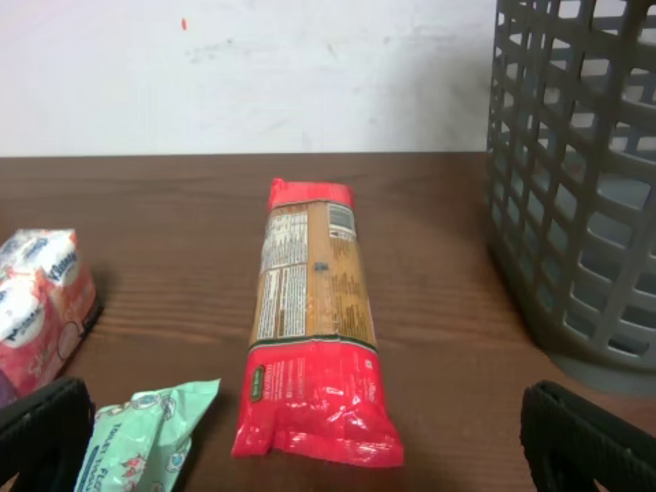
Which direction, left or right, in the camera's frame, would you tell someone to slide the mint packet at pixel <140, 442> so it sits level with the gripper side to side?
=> right
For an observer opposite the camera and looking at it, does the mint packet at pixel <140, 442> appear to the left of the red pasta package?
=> no
